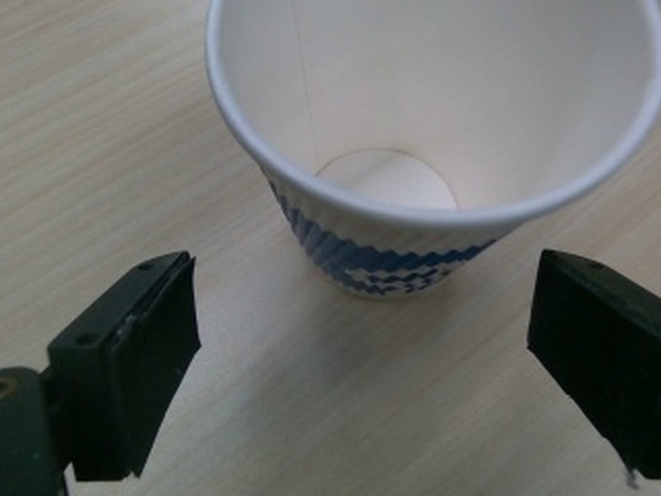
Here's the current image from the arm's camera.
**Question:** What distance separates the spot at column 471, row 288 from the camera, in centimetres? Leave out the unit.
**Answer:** 15.7

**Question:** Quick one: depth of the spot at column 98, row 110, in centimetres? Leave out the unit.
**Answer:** 17.9

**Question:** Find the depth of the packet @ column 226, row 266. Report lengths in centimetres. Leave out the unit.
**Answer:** Not in this picture

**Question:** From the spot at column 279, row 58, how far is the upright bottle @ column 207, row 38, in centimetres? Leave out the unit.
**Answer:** Not found

